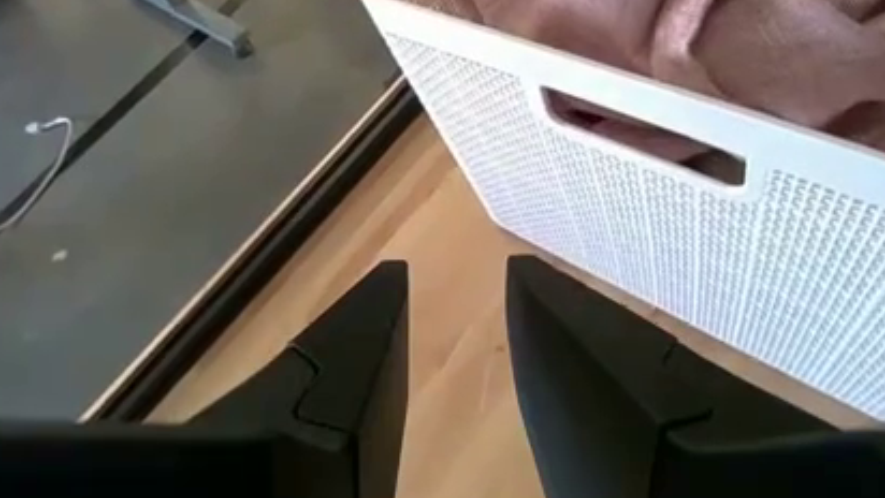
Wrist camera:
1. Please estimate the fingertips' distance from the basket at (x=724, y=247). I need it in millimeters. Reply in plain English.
Close to 217 mm.
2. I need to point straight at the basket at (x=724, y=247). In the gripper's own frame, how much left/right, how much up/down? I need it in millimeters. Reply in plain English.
It's 128 mm to the right and 72 mm down.
